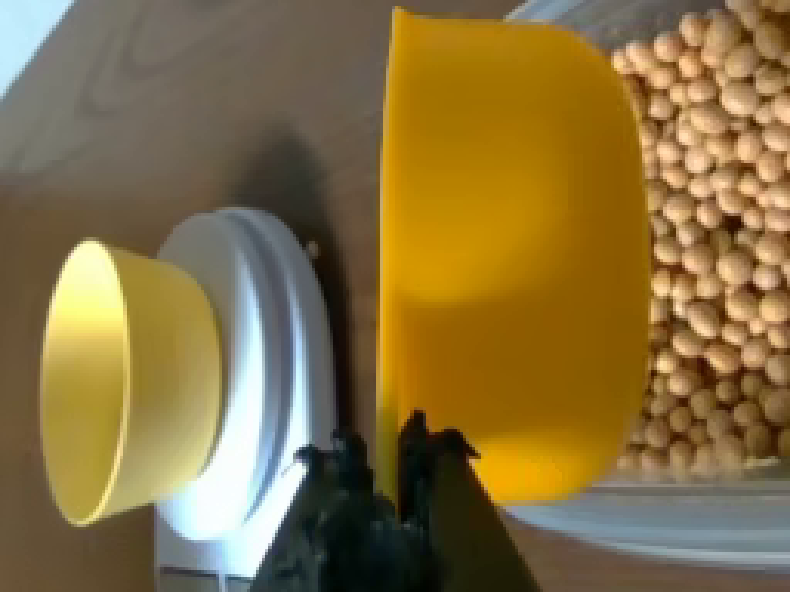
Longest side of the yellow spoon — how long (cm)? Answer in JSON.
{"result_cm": 5.8}
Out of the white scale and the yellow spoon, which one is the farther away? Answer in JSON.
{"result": "white scale"}
